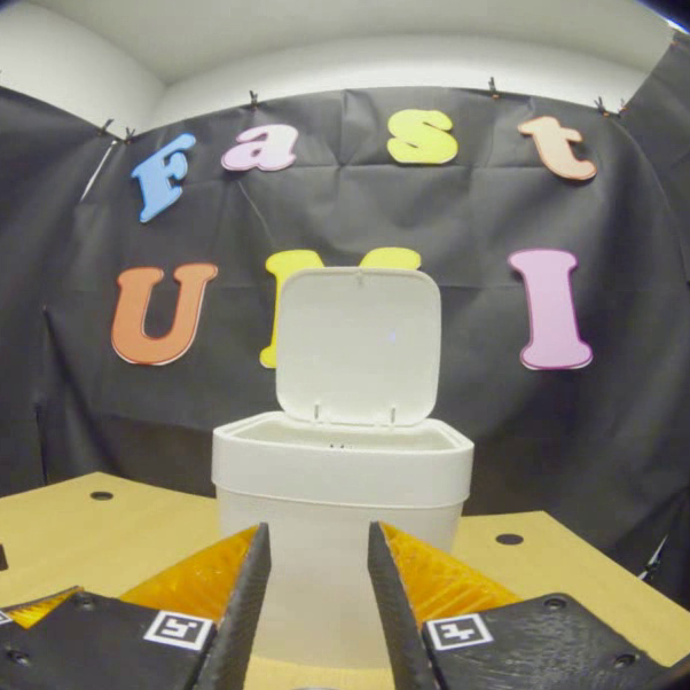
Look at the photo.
* **true width of the lid @ <360, 313>:** 0.186 m
* **estimated 3D distance, the lid @ <360, 313> to the tall white plastic bin @ <335, 462>:** 0.228 m
